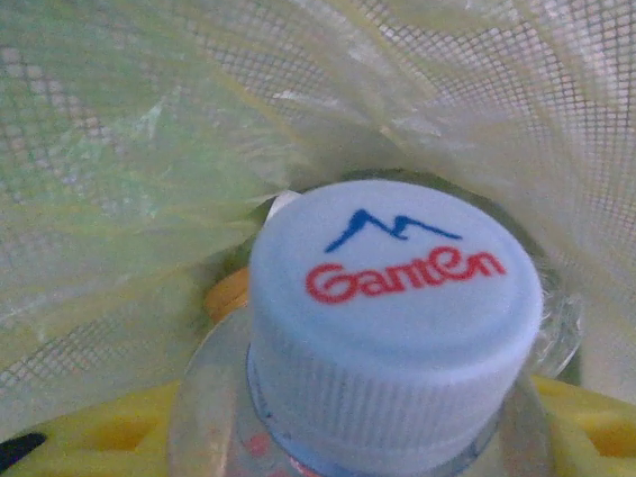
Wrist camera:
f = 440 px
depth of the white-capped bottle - 2 inches
